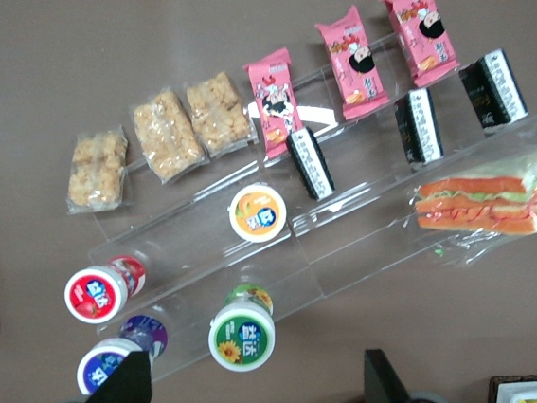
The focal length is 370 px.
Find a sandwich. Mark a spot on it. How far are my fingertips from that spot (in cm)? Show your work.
Where the fingertips would meet: pixel (260, 353), depth ≈ 15.5 cm
Sandwich: pixel (511, 194), depth ≈ 27.8 cm
Ahead = object depth - fingertip depth = 27.8 - 15.5 = 12.3 cm
Right of the fingertips ≈ 18.5 cm
Down from the fingertips ≈ -7.9 cm
Distance = √(ahead² + right² + down²) = √(12.3² + 18.5² + (-7.9)²) = 23.6 cm
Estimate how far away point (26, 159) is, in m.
0.506
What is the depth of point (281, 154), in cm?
45.3
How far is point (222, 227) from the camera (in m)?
0.522
